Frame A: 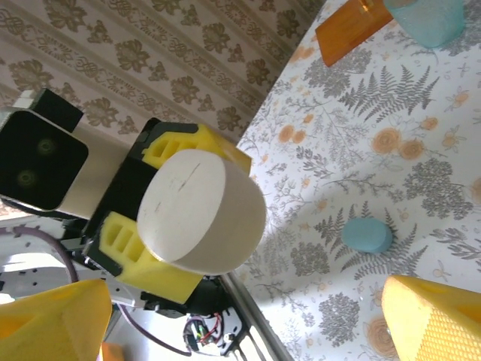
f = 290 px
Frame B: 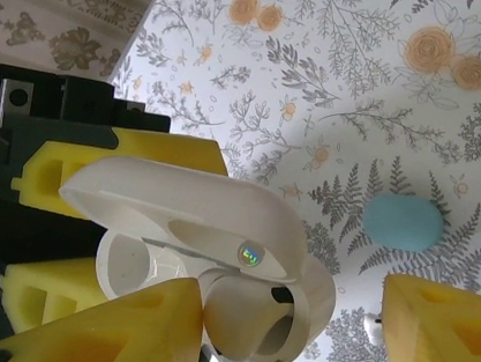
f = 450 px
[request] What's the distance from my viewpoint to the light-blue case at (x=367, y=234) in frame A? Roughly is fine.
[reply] Somewhere near 36 cm.
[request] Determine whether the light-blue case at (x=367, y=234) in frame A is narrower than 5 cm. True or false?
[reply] false
